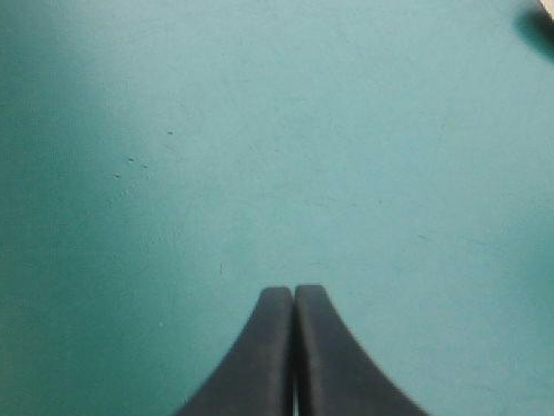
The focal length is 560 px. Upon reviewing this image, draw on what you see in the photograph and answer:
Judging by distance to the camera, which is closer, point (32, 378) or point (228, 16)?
point (32, 378)

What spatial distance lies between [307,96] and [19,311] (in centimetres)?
20.8

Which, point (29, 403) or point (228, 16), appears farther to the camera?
point (228, 16)

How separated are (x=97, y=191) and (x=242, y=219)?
92 millimetres

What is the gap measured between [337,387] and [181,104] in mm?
306

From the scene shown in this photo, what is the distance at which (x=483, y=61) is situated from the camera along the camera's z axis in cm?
36.1

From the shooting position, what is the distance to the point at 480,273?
29.2 centimetres

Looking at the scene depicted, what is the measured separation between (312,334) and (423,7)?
1.145ft

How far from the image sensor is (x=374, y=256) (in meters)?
0.301

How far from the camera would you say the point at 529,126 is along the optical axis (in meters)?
0.334

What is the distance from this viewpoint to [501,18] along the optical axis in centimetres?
37.8

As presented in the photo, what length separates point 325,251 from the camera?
305 mm

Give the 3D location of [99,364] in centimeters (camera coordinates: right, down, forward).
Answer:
(-8.8, 7.8, 28.6)

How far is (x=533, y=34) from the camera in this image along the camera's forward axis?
1.214ft

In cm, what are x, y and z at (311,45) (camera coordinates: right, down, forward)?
(2.3, -11.1, 37.5)

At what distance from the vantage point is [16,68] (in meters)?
0.379

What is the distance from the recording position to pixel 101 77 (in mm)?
376

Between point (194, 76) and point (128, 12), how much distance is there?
79 mm

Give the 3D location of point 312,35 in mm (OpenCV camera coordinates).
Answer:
(25, -119, 380)

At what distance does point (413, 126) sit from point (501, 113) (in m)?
0.055
